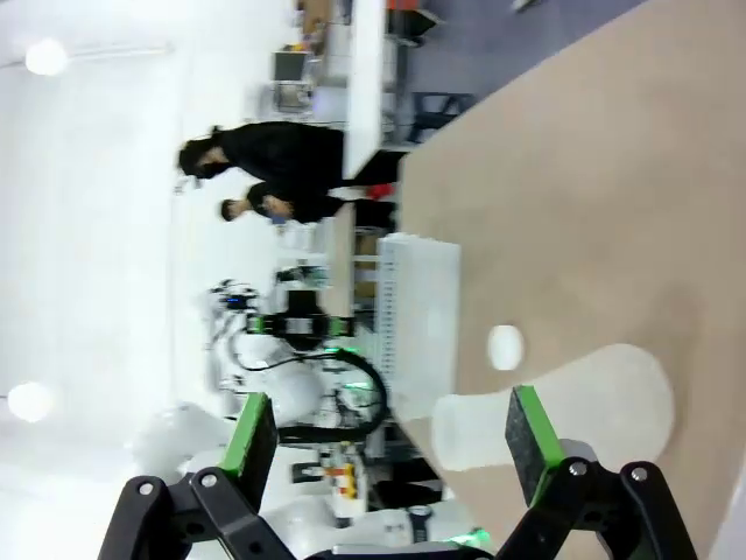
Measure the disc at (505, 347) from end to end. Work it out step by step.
True size ≈ 5.2 cm
Endpoints: (505, 326), (505, 370)
Apparent size = 370 - 326 = 44 px
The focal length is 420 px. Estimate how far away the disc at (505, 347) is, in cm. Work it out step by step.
Depth = focal length · true size / apparent size = 420 · 5.2 / 44 = 49.6 cm
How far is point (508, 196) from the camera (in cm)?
49.5
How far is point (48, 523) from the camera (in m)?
2.715
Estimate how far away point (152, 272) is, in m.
4.202
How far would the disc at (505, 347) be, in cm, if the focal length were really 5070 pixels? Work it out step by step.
Depth = focal length · true size / apparent size = 5070 · 5.2 / 44 = 599.2 cm
